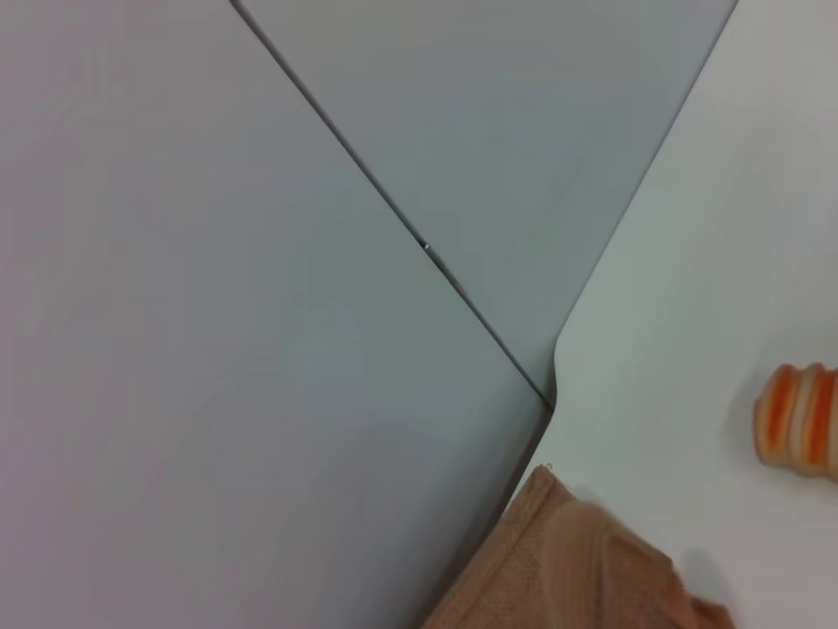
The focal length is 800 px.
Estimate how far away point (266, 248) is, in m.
0.343
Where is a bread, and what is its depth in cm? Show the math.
Location: (798, 417)
Edge pixels: (795, 367), (795, 472)
Span in pixels = 472 − 367 = 105 px
Real span ≈ 5.2 cm
Depth = focal length × real span ÷ span in pixels = 800 × 5.2 ÷ 105 = 39.6 cm
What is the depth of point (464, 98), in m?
0.405
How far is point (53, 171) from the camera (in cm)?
27.2
